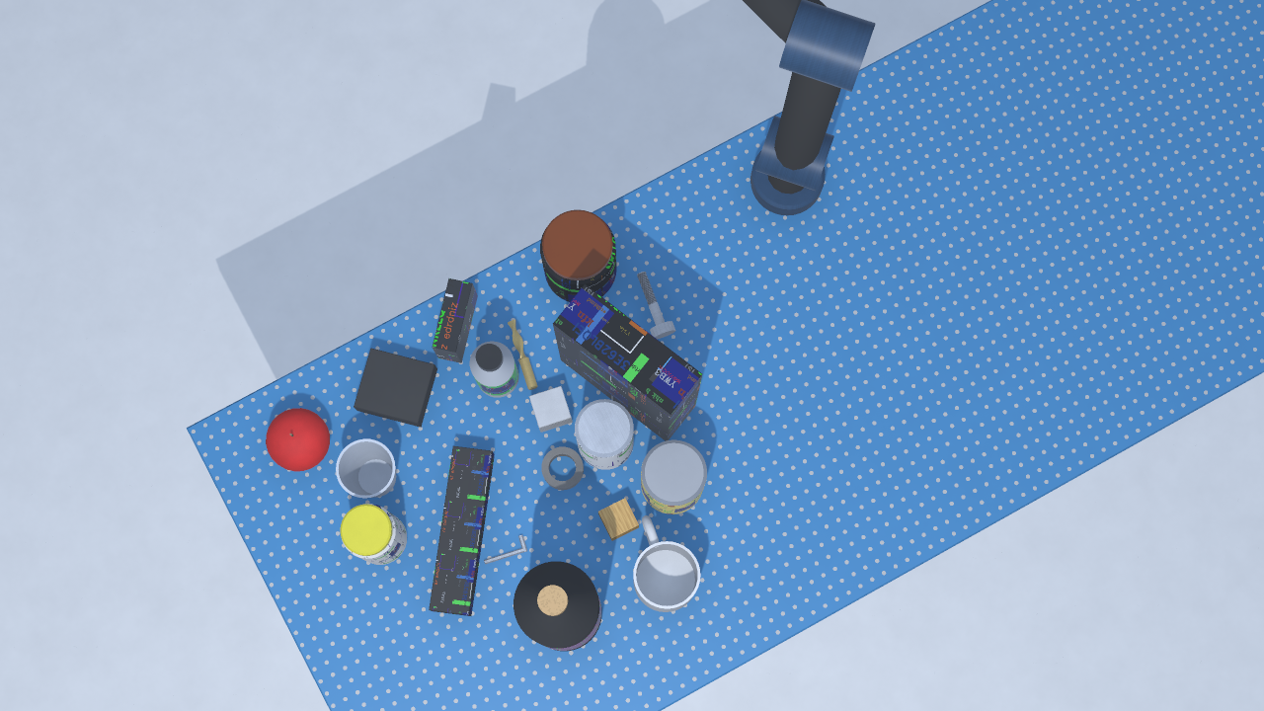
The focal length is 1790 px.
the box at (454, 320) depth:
2.07 meters
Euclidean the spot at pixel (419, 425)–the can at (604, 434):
0.24 meters
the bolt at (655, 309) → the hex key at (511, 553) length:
0.33 meters
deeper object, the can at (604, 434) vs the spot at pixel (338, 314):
The spot at pixel (338, 314)
